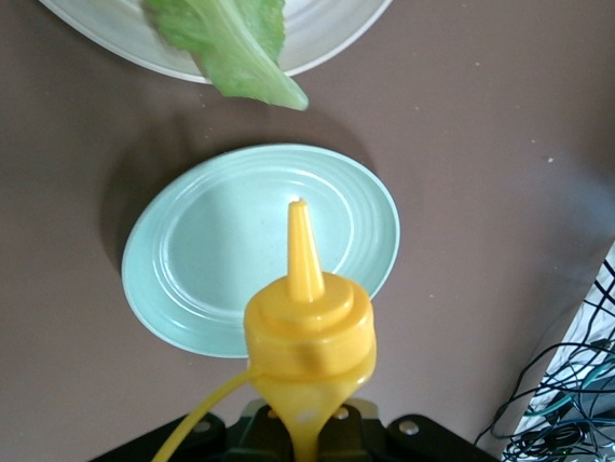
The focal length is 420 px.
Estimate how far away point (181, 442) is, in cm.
10.3
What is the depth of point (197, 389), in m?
0.40
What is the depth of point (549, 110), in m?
0.34
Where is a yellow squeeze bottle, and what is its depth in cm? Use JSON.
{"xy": [310, 337], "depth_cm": 10.5}
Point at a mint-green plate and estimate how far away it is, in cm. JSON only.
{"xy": [207, 244], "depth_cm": 29.5}
